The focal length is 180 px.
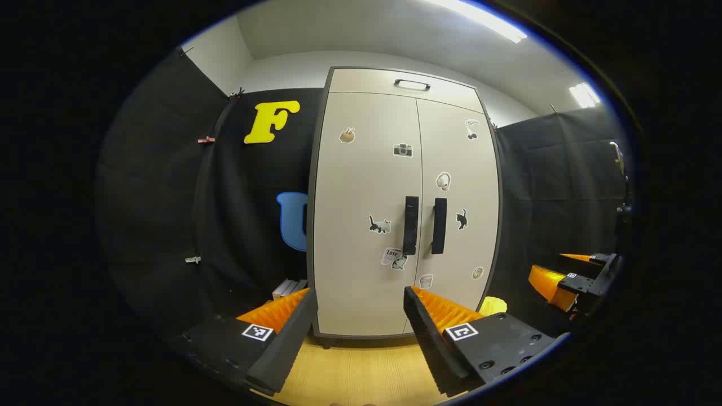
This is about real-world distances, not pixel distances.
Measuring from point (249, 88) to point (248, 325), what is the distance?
138.6 cm

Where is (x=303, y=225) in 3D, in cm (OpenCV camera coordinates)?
(-26.5, 10.4, 80.7)

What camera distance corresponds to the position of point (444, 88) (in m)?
0.44

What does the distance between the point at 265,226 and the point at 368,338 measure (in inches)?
27.86

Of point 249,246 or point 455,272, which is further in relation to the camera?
point 249,246

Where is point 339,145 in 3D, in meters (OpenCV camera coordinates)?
(-0.050, -0.169, 0.423)

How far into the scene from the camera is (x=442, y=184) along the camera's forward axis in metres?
0.42

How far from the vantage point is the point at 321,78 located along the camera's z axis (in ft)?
2.75

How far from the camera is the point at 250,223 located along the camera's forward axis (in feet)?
2.54

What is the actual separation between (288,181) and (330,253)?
0.55m

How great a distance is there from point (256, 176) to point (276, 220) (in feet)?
0.89

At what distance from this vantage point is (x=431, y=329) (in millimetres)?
74

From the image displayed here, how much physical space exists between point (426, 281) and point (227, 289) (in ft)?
3.35

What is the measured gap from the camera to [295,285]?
0.59 m

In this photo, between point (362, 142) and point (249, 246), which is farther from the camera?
point (249, 246)

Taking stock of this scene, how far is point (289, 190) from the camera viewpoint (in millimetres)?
811

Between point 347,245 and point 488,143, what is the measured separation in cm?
53.9

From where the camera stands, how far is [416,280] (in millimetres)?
413

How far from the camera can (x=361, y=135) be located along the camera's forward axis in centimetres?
42.6

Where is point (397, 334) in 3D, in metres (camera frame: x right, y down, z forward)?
(0.116, 0.448, 0.412)

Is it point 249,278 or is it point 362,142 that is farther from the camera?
point 249,278
